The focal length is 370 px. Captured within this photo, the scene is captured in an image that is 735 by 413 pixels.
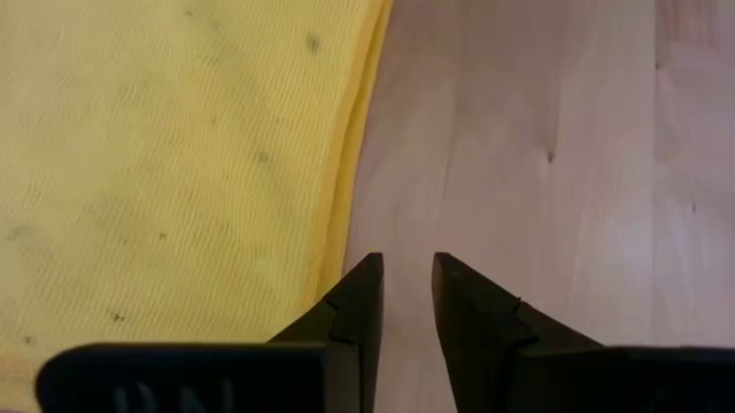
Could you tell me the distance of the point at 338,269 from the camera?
0.453 feet

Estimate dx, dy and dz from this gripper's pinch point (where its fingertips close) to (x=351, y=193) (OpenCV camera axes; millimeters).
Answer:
(-17, -26, 39)

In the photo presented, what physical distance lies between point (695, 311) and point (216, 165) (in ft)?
0.675

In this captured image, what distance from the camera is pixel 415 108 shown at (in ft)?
0.521

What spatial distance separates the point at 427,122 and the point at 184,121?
9.7cm

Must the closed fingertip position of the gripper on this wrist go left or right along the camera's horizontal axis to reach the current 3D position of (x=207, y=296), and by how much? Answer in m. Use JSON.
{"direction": "left", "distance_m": 0.066}

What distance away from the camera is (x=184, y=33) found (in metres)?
0.147

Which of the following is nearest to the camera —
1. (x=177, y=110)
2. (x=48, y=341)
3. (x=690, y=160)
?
(x=48, y=341)

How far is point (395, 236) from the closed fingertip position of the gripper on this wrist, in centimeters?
4.0

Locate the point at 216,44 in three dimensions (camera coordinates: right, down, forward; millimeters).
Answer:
(-61, -66, 147)

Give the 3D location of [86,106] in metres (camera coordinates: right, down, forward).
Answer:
(-0.107, -0.039, 0.138)

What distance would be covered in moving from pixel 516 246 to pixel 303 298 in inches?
3.47

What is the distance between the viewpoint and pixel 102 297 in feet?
0.400

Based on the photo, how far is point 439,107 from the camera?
16.0cm

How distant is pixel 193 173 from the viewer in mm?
137

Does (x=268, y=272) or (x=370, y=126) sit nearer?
(x=268, y=272)

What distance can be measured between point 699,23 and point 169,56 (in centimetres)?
24.8

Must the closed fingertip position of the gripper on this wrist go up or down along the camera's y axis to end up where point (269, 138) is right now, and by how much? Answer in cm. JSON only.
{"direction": "up", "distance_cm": 4.6}

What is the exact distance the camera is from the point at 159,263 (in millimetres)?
127

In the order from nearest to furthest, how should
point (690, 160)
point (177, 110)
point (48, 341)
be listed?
1. point (48, 341)
2. point (177, 110)
3. point (690, 160)

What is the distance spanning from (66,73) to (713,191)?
0.277 meters

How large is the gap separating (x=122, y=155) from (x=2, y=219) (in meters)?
0.043

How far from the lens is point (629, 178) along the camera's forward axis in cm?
16.4

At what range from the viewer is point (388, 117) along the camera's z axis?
157mm

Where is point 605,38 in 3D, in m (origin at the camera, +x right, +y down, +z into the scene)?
(0.112, -0.082, 0.176)

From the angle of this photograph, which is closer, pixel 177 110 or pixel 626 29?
pixel 177 110

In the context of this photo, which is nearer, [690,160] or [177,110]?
[177,110]
